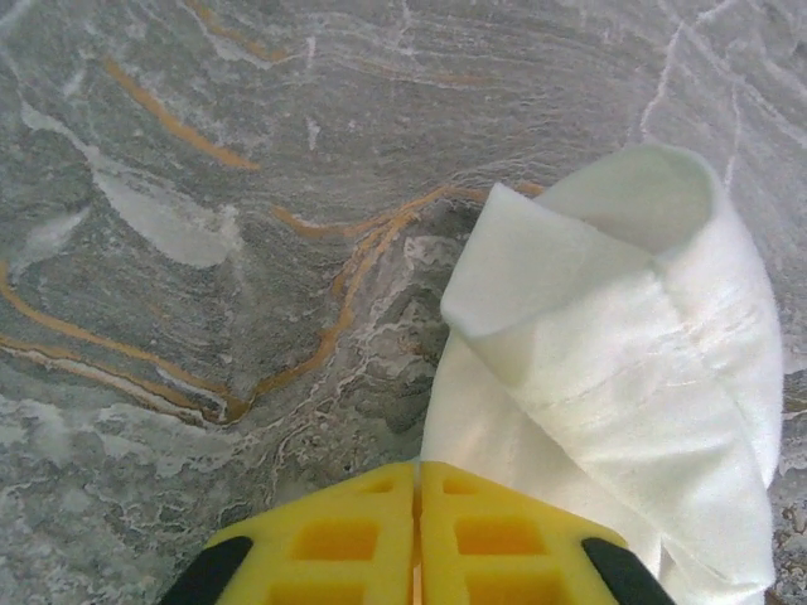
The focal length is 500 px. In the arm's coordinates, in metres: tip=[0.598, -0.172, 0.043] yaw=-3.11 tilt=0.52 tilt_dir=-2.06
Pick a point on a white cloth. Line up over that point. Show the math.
White cloth: at (609, 378)
Spot straight below the gripper: (397, 464)
Gap right in the picture ≈ 0.028 m
Gap up in the picture ≈ 0.022 m
Picture right, in the arm's axes = (cos(yaw), sin(yaw)) = (cos(-3.11), sin(-3.11)) = (-1.000, -0.032)
Picture up, in the arm's axes = (-sin(yaw), cos(yaw)) = (0.032, -1.000)
Move = gap right × picture right + gap up × picture up = 0.028 × (-1.000, -0.032) + 0.022 × (0.032, -1.000) = (-0.027, -0.023) m
Goal = tip + move = (0.598, -0.172) + (-0.027, -0.023) = (0.571, -0.195) m
Length of the move = √((-0.027)² + (-0.023)²) = 0.035 m
Already lined up (within 0.02 m)? 0.035 ≥ 0.02, so no
